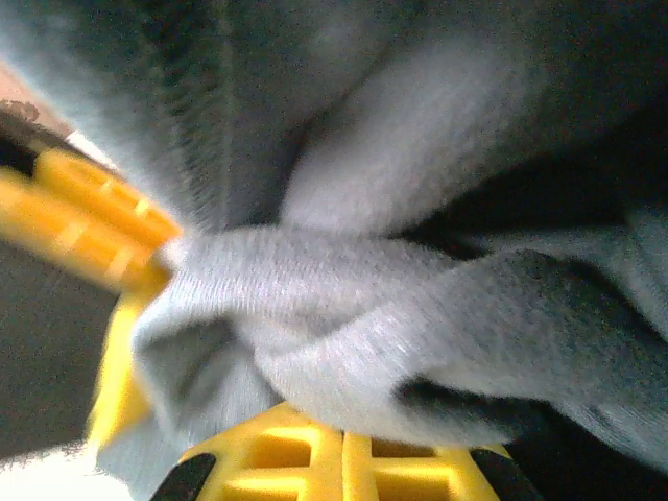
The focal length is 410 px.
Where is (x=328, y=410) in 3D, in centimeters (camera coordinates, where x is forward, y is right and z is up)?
(6.3, -0.1, -2.5)

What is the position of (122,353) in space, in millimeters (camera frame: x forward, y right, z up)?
(77, -41, -20)

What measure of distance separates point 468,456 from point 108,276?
7.0 centimetres

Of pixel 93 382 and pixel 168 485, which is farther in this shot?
pixel 93 382

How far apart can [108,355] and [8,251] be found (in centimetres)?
2.5

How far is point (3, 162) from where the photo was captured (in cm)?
9.8

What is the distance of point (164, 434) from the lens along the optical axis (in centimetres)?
9.1

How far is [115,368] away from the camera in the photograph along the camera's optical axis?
0.254 ft

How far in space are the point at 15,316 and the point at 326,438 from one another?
0.184 feet

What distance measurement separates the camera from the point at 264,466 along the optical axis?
7.0cm

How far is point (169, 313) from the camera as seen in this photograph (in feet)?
0.230

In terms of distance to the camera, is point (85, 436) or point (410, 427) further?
point (85, 436)

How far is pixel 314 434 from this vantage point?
0.230 ft

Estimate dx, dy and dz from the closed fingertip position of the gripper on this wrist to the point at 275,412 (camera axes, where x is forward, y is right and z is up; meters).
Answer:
(-0.016, -0.013, 0.005)

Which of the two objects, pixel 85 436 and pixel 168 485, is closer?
pixel 168 485

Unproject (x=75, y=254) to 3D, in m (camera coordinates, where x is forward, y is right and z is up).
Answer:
(0.073, -0.047, -0.001)

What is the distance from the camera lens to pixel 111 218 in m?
0.108

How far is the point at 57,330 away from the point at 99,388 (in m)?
0.015

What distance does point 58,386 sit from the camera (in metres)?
0.075

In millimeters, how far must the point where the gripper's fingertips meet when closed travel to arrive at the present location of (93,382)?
52

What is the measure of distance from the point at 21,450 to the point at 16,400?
1.2cm

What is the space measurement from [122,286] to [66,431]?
3.1cm

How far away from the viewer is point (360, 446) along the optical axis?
6.5 centimetres
